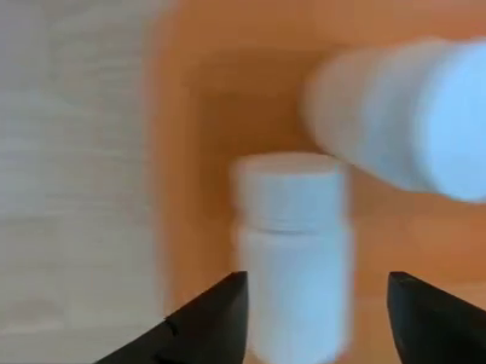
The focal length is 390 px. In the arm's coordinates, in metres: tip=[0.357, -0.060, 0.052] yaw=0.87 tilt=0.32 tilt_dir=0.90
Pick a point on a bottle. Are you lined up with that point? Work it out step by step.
Bottle: at (294, 235)
Where the gripper would land: (294, 261)
Offset right in the image ≈ 0.001 m
Offset up in the image ≈ 0.008 m
Image right, in the arm's axes = (cos(yaw), sin(yaw)) = (cos(0.87), sin(0.87)) = (0.645, 0.764)
Image up, in the arm's axes = (-sin(yaw), cos(yaw)) = (-0.764, 0.645)
Move = offset right * image right + offset up * image up = 0.001 * (0.645, 0.764) + 0.008 * (-0.764, 0.645) = (-0.005, 0.006) m
New position = tip + move = (0.357, -0.060) + (-0.005, 0.006) = (0.352, -0.054) m
Distance to move = sqrt((-0.005)^2 + 0.006^2) = 0.008 m
Lined up (within 0.02 m)? 0.008 < 0.02, so yes
